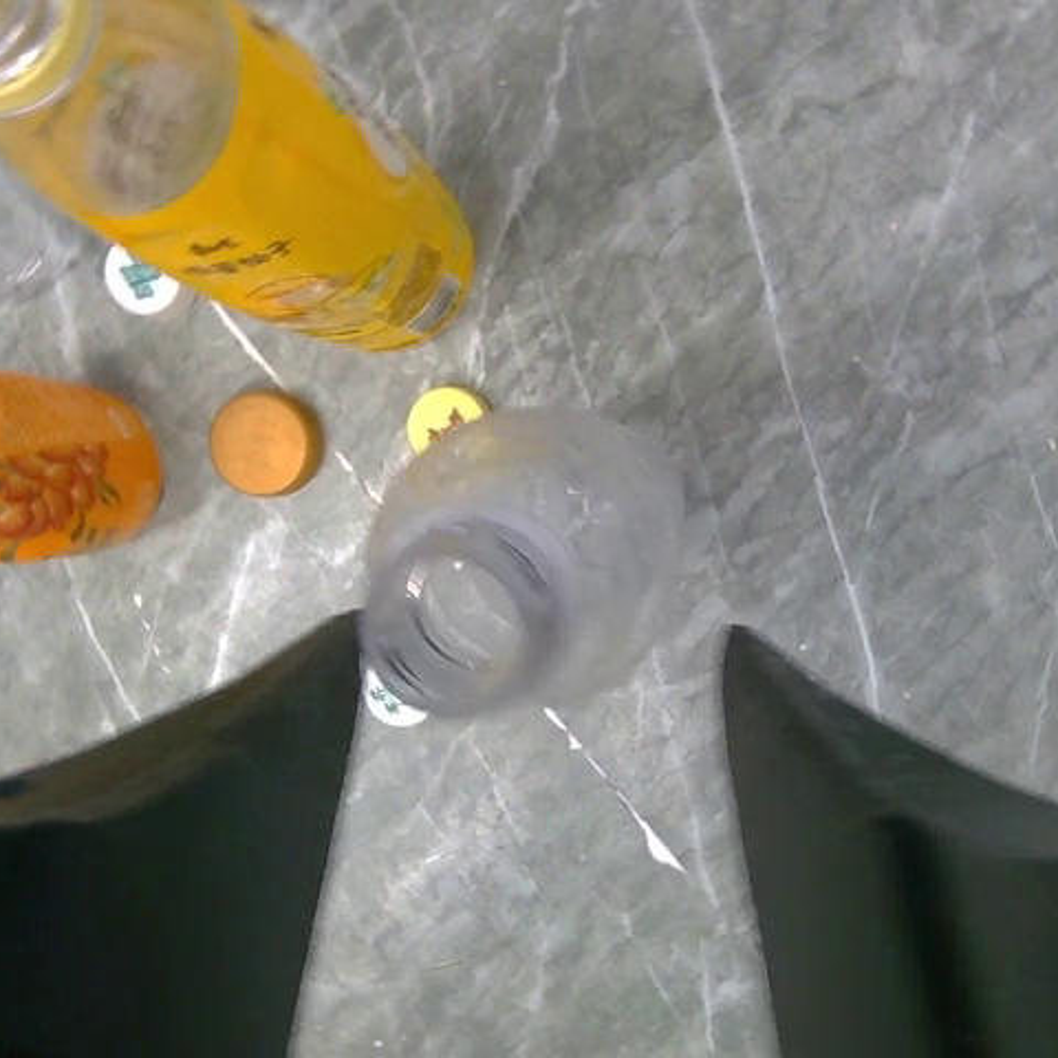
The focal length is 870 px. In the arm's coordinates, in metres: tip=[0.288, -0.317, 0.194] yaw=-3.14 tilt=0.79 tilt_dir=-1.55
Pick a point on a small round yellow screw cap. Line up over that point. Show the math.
Small round yellow screw cap: pixel (441, 408)
Where the gripper would land: (544, 637)
Offset right in the picture ≈ -0.048 m
Offset up in the picture ≈ 0.048 m
Picture right, in the arm's axes = (cos(yaw), sin(yaw)) = (cos(-3.14), sin(-3.14)) = (-1.000, -0.002)
Picture up, in the arm's axes = (-sin(yaw), cos(yaw)) = (0.002, -1.000)
Move = offset right · picture right + offset up · picture up = -0.048 · (-1.000, -0.002) + 0.048 · (0.002, -1.000) = (0.048, -0.048) m
Goal = tip + move = (0.288, -0.317) + (0.048, -0.048) = (0.336, -0.365) m
Length of the move = √(0.048² + (-0.048)²) = 0.068 m
Lined up before moving (within 0.02 m)? 0.068 ≥ 0.02, so no
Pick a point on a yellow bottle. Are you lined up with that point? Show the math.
Yellow bottle: pixel (168, 120)
Where the gripper would land: (544, 637)
Offset right in the picture ≈ -0.062 m
Offset up in the picture ≈ 0.085 m
Picture right, in the arm's axes = (cos(yaw), sin(yaw)) = (cos(-3.14), sin(-3.14)) = (-1.000, -0.002)
Picture up, in the arm's axes = (-sin(yaw), cos(yaw)) = (0.002, -1.000)
Move = offset right · picture right + offset up · picture up = -0.062 · (-1.000, -0.002) + 0.085 · (0.002, -1.000) = (0.062, -0.085) m
Goal = tip + move = (0.288, -0.317) + (0.062, -0.085) = (0.350, -0.402) m
Length of the move = √(0.062² + (-0.085)²) = 0.105 m
Lined up (within 0.02 m)? 0.105 ≥ 0.02, so no
